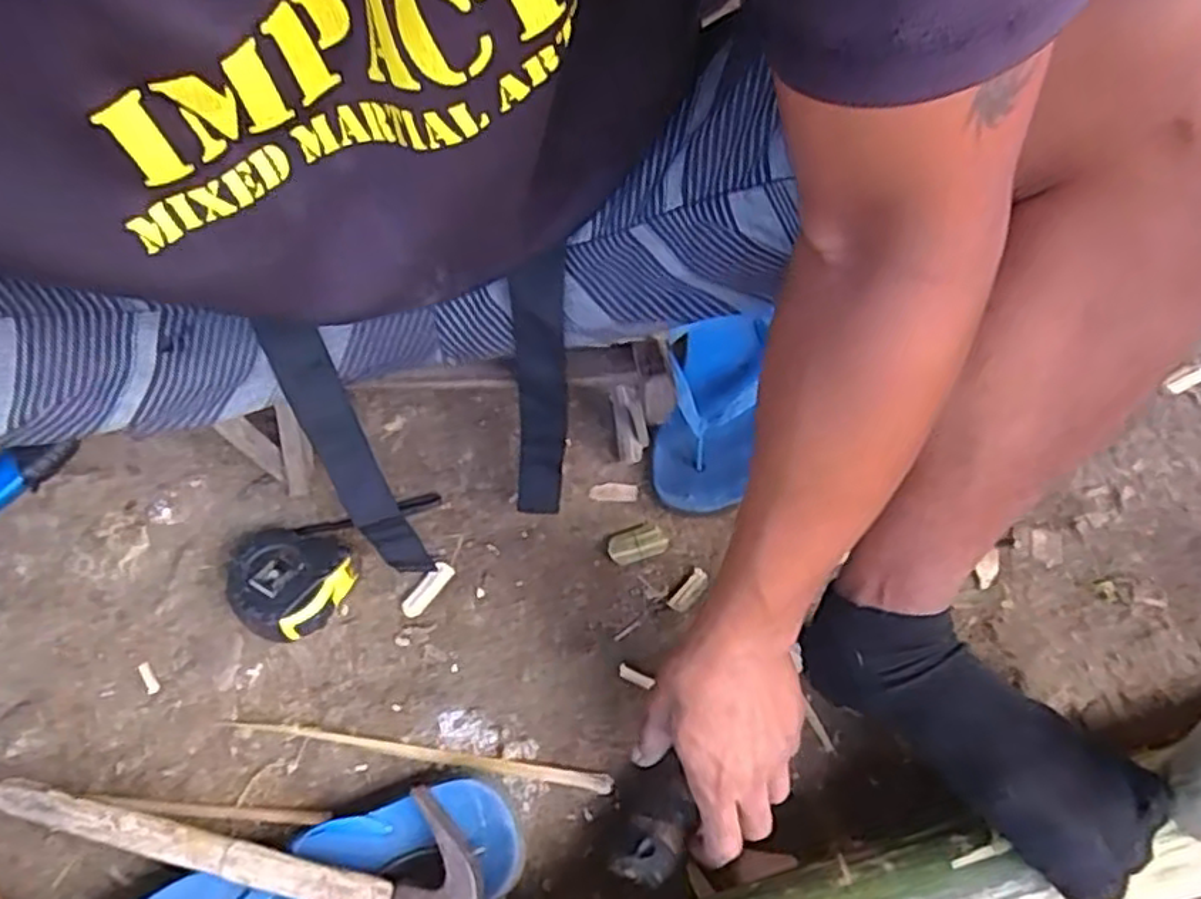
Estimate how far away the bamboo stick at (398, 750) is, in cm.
56.7
